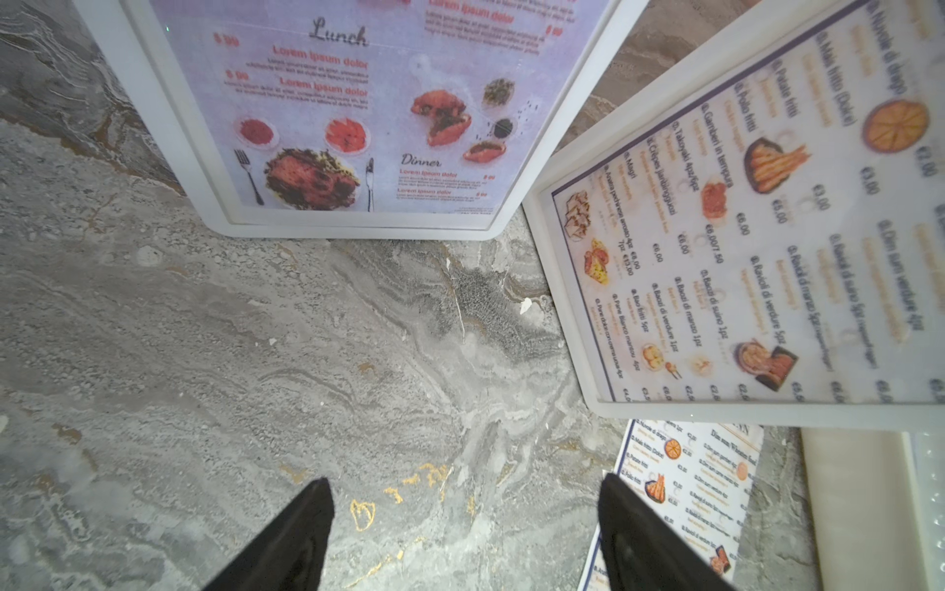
### If the robot grabbed at the view's centre and missed the DIM SUM INN menu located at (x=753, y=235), on which side of the DIM SUM INN menu did that attempt land, left or right?
a) right b) left
b)

### If this photo were flipped top to bottom, which half would the DIM SUM INN menu appear in, left or right?
a) right b) left
a)

